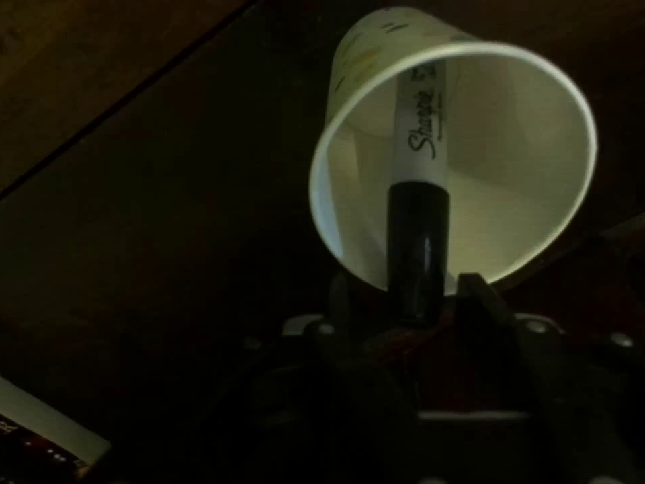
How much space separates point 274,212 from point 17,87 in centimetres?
14.3

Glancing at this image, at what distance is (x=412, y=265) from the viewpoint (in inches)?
6.36

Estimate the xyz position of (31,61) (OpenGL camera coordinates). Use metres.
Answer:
(-0.138, 0.086, -0.233)

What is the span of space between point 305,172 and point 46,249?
0.167m

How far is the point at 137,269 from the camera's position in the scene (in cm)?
31.2

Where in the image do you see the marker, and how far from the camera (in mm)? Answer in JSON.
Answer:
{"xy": [419, 173], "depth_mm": 168}

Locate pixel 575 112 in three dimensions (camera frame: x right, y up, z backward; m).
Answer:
(0.069, 0.035, -0.135)

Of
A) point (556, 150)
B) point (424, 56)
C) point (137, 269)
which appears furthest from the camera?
point (137, 269)

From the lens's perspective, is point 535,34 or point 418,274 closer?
point 418,274

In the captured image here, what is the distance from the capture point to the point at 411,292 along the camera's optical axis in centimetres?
16.0

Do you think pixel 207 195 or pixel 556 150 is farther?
pixel 207 195

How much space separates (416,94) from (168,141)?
0.141 metres

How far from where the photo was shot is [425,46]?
130mm

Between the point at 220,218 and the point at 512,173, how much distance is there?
0.171m

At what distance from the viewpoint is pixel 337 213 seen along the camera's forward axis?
0.563ft

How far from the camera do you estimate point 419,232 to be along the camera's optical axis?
163 millimetres

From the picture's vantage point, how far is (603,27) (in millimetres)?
234

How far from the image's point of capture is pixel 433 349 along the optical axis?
1.141 feet
